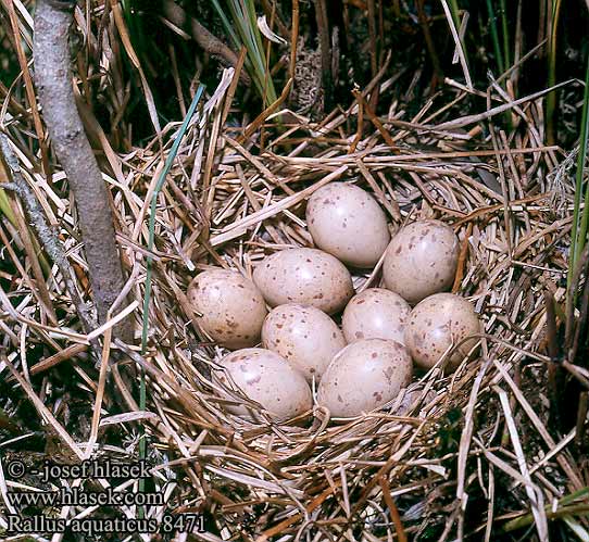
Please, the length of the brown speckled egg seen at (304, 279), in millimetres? 37 mm
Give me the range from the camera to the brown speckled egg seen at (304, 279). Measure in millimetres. 430 mm
